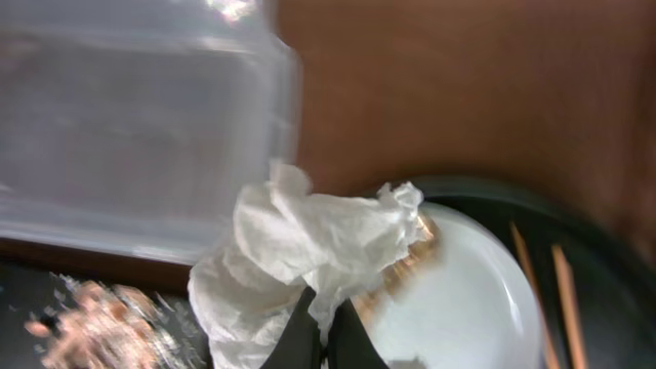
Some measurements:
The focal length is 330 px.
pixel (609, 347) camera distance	25.3 cm
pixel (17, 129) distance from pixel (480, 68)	44.1 cm
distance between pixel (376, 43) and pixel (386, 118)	6.9 cm
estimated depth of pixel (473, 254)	26.2 cm
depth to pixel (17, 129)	32.4 cm
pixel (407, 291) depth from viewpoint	27.2 cm
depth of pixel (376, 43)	29.7 cm
